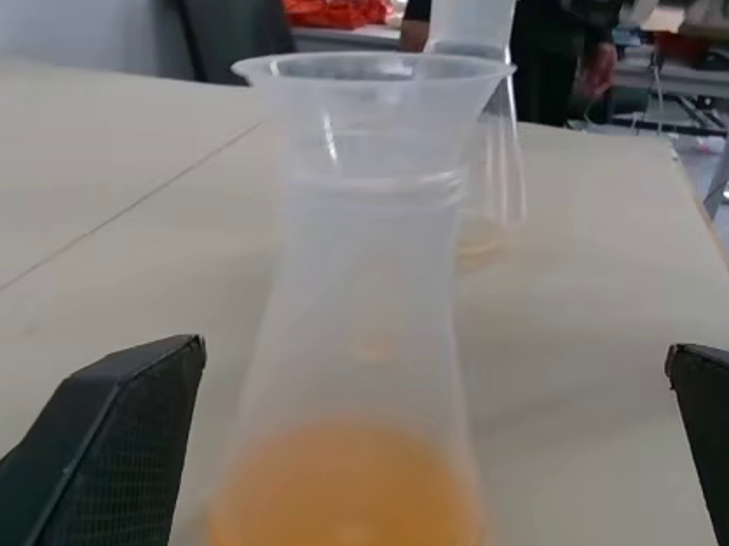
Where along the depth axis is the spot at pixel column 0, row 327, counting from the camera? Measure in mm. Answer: 326 mm
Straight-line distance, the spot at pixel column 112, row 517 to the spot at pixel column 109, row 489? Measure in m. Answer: 0.003 m
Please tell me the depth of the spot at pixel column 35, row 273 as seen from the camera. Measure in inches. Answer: 14.9 in
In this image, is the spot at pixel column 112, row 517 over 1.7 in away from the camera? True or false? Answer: true
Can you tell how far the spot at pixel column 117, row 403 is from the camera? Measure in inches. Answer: 2.7 in
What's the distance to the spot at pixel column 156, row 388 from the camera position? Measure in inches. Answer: 3.1 in
